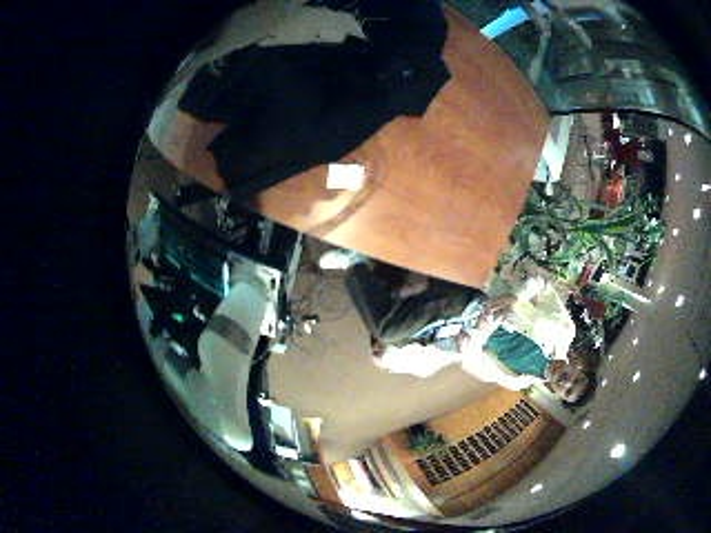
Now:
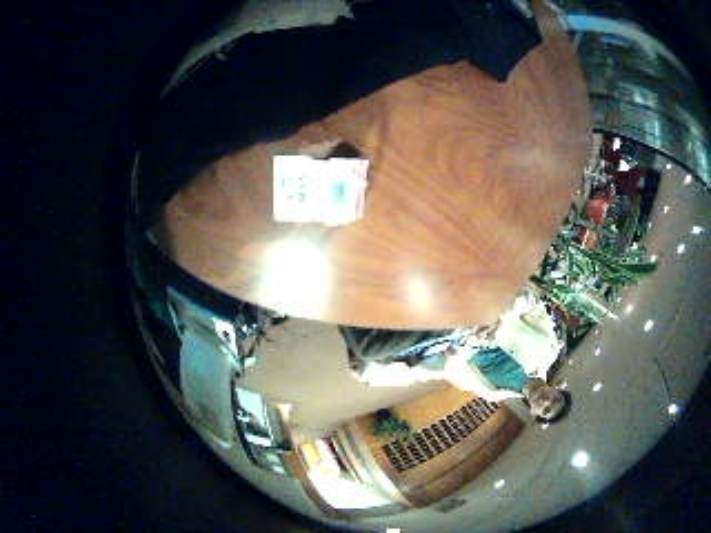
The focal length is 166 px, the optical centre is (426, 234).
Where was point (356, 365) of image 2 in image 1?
[377, 351]
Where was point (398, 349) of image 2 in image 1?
[413, 330]
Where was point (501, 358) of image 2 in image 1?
[516, 341]
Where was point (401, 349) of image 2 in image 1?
[415, 330]
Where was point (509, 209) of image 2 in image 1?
[446, 181]
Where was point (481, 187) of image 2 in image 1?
[417, 169]
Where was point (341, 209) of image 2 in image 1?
[350, 184]
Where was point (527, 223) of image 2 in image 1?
[471, 190]
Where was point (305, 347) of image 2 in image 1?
[335, 355]
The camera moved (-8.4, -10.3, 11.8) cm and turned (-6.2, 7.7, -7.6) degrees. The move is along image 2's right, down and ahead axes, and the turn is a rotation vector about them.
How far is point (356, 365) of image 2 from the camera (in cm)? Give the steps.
Same point in image 1: (377, 351)
Lens distortion: too large to triangulate
Depth ≈ 50.5 cm
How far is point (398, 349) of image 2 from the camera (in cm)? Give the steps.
Same point in image 1: (413, 330)
Lens distortion: too large to triangulate
Depth ≈ 50.4 cm
